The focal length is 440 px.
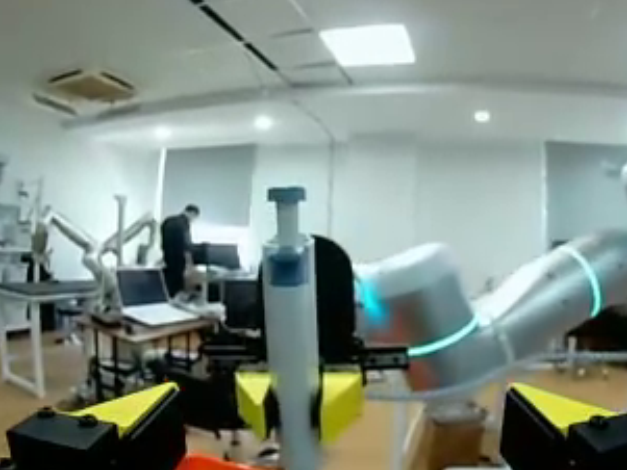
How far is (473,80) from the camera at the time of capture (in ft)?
11.174

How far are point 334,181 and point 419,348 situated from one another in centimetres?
510.6

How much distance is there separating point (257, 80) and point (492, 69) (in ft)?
6.796

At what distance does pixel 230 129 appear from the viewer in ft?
17.163

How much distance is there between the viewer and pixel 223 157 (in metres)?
6.028

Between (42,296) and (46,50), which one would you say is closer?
(42,296)

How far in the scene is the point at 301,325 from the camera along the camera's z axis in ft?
0.649

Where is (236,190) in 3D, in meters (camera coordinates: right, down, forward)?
(-1.047, -0.603, 5.930)

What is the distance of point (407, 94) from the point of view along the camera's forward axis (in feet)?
12.290

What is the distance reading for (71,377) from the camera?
10.002 feet

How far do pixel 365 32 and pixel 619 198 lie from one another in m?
3.860

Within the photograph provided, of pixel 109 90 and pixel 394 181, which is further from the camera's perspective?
pixel 394 181

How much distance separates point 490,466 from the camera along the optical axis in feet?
6.498

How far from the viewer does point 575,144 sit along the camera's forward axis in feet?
15.132

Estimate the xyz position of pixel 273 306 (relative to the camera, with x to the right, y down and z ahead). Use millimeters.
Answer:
(-18, 32, 197)

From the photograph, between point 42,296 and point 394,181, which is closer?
point 42,296

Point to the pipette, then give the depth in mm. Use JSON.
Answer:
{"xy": [288, 331], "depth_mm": 198}

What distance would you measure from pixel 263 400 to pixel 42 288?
335.9 centimetres
